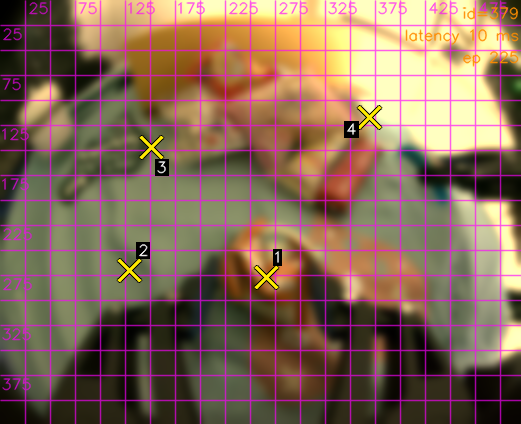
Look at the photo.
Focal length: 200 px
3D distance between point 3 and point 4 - 250 mm
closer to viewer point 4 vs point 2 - point 2
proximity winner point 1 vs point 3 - point 1
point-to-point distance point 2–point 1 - 104 mm
